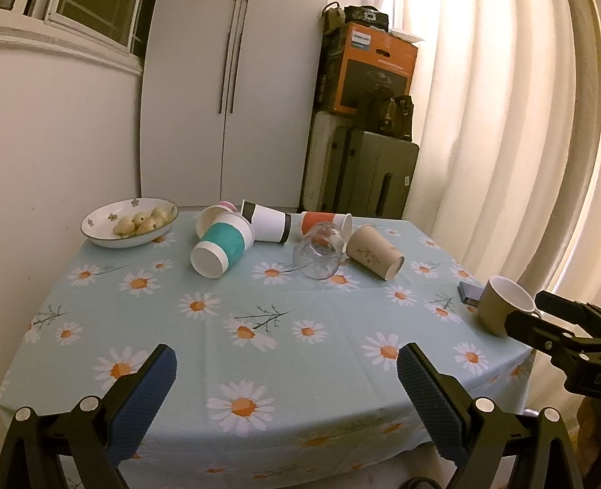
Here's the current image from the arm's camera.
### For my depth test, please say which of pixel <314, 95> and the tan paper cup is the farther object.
pixel <314, 95>

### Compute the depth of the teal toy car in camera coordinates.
no teal toy car visible

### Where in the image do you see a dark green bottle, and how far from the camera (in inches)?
no dark green bottle in this image

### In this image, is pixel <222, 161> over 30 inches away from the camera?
yes

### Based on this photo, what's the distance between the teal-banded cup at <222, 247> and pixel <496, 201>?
40.4 inches

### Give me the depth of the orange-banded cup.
20.2 inches

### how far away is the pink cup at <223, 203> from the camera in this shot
19.7 inches

